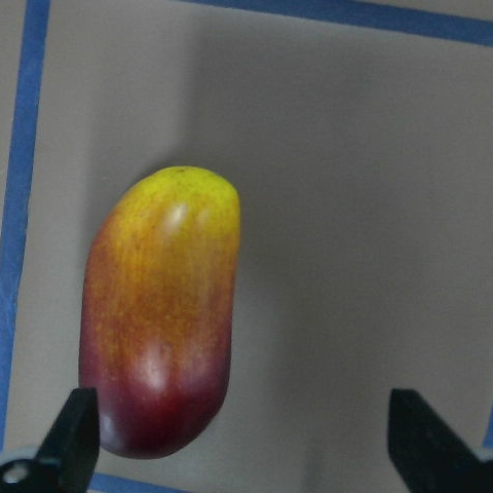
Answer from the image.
<question>Not the length, the width: how wide is the smooth red-to-yellow oval mango? Report lengths in mm. A rough figure will do. Leave out the unit.</question>
<answer>58</answer>
<question>What length does the smooth red-to-yellow oval mango have? Report lengths in mm. A rough figure will do. Leave out the unit.</question>
<answer>111</answer>
<question>What depth would a depth sensor at the camera report for the smooth red-to-yellow oval mango? Report lengths in mm. A rough figure will do. Leave out the unit.</question>
<answer>171</answer>
